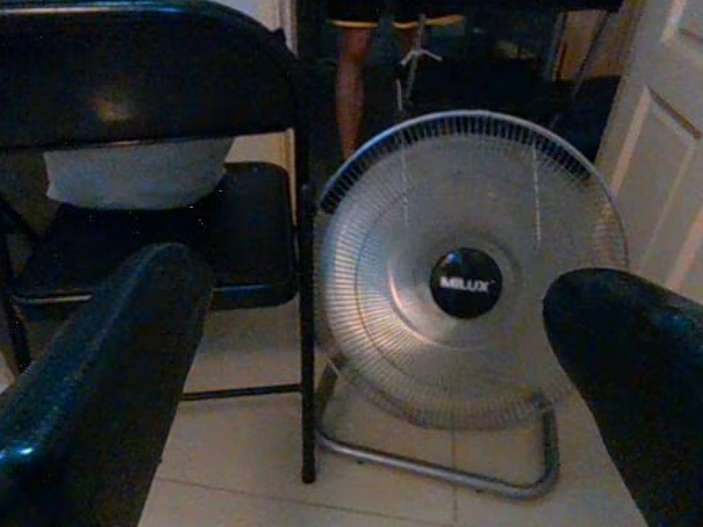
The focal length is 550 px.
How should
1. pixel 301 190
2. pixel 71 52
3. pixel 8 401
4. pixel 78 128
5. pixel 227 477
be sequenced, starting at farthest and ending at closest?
pixel 227 477, pixel 301 190, pixel 78 128, pixel 71 52, pixel 8 401

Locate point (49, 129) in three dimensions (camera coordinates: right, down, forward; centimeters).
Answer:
(-33.6, -14.9, 59.9)

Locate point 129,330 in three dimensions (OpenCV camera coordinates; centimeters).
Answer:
(-2.9, 0.9, 7.2)

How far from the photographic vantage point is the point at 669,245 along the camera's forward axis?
883mm

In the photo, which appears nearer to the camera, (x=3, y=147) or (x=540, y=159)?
(x=3, y=147)

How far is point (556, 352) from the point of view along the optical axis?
10.5 cm

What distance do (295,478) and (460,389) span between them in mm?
315

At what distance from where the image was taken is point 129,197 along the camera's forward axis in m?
0.780

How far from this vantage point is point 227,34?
1.683ft

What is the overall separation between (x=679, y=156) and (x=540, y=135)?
11.84 inches

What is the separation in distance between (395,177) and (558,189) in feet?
0.694

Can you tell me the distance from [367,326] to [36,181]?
529 mm

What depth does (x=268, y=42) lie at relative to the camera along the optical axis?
0.529m

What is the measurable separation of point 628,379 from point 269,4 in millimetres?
1154

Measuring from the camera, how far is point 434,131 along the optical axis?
73.9 cm

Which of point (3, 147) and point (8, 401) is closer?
point (8, 401)

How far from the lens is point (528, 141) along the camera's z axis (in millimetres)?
724

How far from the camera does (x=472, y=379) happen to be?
2.533 ft

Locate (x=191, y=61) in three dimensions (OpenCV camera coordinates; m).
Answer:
(-0.160, -0.200, 0.537)

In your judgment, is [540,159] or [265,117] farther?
[540,159]

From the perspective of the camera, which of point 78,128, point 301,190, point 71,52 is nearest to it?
point 71,52

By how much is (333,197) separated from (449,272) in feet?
0.627

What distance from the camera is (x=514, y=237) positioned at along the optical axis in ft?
2.390
